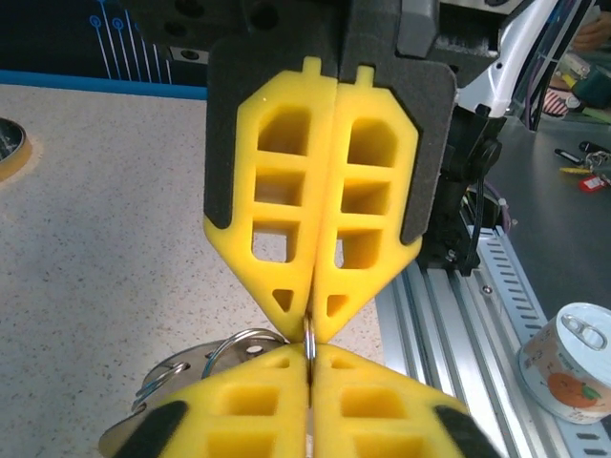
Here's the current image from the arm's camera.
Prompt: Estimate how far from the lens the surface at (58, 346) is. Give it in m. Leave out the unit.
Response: 0.308

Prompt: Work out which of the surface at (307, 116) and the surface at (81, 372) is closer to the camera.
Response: surface at (307, 116)

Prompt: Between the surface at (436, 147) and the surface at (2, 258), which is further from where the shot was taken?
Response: surface at (2, 258)

